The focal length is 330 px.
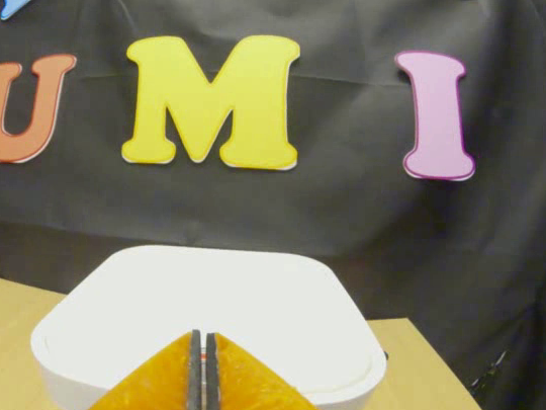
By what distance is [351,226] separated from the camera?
2.068ft

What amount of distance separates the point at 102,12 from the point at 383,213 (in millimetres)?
796

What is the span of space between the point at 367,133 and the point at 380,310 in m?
0.447

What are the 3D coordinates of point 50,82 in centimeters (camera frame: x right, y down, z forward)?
(-48.7, -32.6, 55.5)

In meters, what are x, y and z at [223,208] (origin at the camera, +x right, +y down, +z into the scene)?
(-0.095, 0.007, 0.624)

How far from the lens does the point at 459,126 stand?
56.6cm

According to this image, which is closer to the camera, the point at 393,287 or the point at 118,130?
the point at 118,130

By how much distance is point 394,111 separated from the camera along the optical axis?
58.8cm

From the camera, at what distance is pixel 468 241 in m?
0.642

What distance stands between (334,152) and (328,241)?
0.196 metres

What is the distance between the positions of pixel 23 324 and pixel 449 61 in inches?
42.61

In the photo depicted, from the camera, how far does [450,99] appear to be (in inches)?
22.12

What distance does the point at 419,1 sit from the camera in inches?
21.50

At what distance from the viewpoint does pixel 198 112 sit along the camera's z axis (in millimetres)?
589

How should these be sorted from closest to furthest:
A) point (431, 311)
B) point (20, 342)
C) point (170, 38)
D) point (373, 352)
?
point (373, 352), point (20, 342), point (170, 38), point (431, 311)

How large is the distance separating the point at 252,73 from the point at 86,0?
482 millimetres

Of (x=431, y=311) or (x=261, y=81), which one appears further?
(x=431, y=311)

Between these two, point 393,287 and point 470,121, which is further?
point 393,287

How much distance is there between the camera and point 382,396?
438 millimetres

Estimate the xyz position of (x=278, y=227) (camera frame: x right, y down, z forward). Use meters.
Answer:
(0.012, 0.049, 0.633)

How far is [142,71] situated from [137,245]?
0.413 m

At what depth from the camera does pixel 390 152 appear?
1.966 feet

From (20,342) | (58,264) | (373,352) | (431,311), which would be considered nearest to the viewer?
(373,352)
